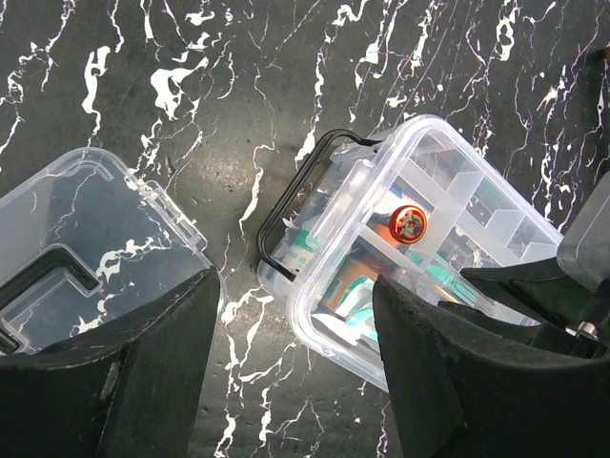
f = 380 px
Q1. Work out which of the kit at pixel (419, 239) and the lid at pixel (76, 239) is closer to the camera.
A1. The kit.

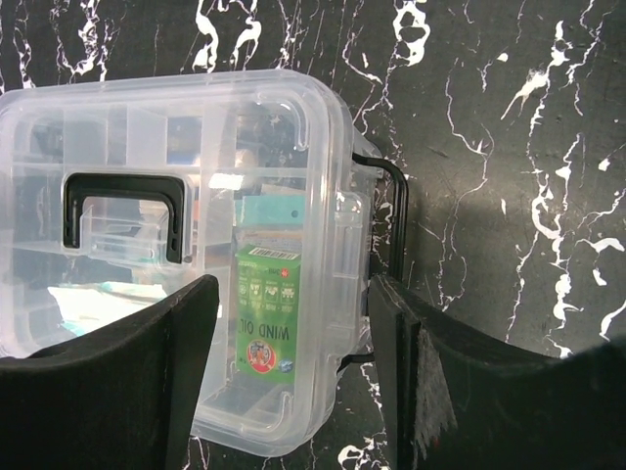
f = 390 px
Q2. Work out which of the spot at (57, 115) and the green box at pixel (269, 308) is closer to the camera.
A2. The green box at pixel (269, 308).

